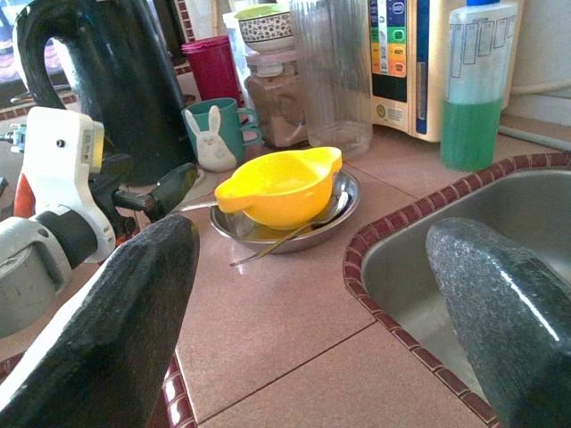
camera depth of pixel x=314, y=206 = 353 mm
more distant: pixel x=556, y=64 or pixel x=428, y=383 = pixel x=556, y=64
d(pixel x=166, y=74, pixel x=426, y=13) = 356 mm
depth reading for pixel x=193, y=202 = 476 mm
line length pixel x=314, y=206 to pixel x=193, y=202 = 196 mm
